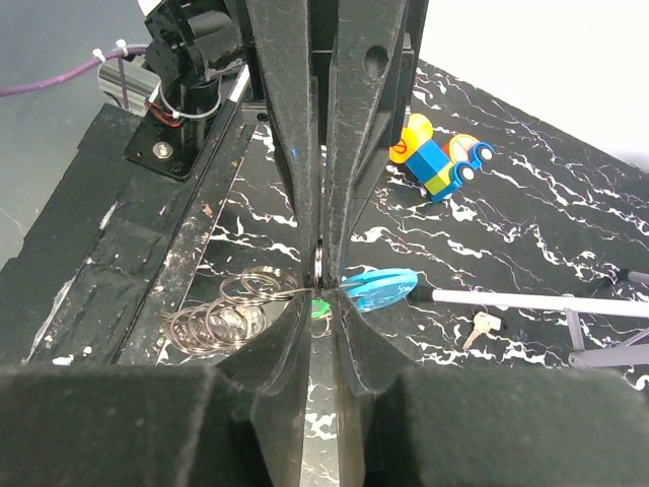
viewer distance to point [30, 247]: 363 mm
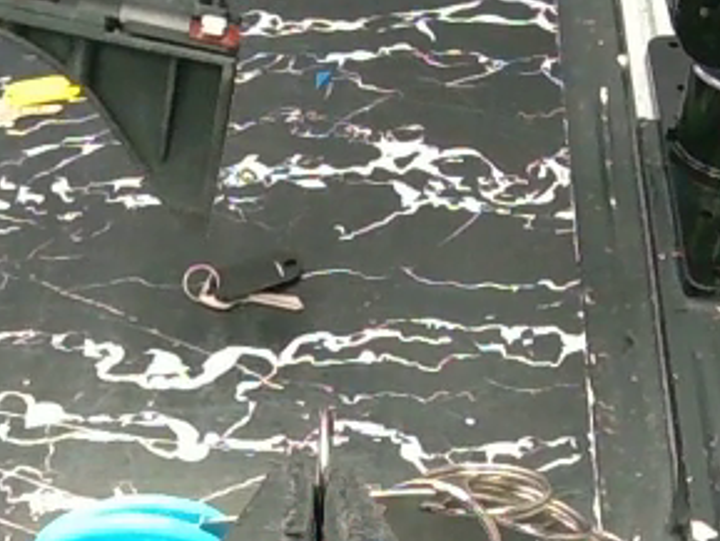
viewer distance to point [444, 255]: 506 mm
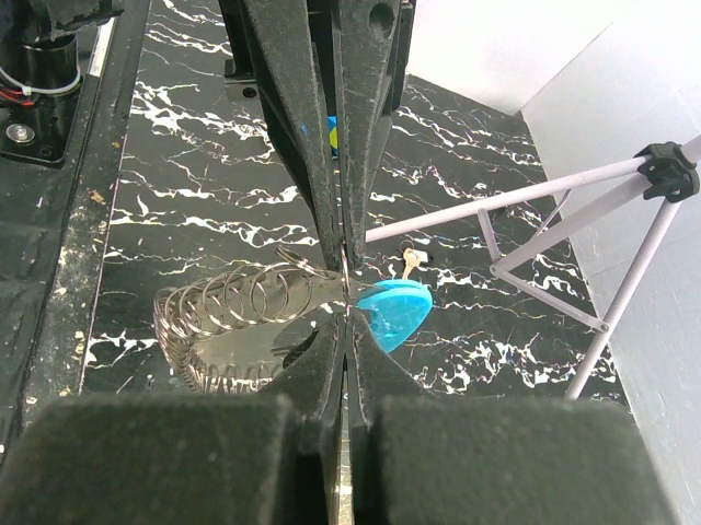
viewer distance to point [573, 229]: 476 mm
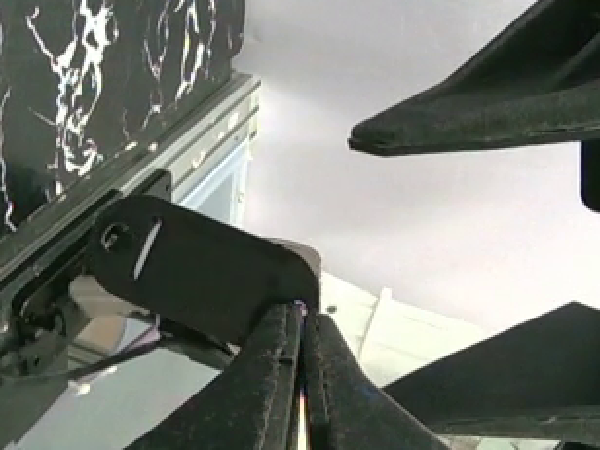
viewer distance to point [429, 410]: 166 mm
